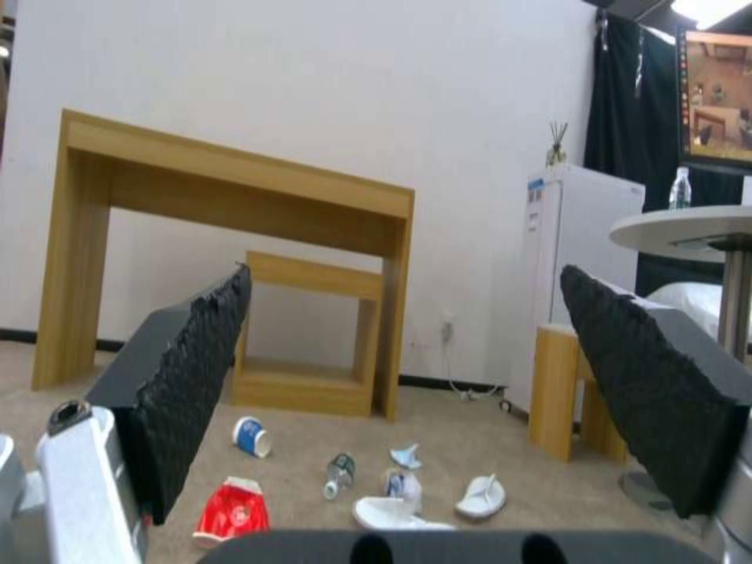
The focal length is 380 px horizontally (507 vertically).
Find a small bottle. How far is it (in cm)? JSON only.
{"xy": [339, 474], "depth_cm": 109.0}
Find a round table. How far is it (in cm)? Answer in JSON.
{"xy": [689, 229], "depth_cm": 125.1}
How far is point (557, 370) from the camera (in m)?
1.684
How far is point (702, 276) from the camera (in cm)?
293.6
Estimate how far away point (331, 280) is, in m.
1.674
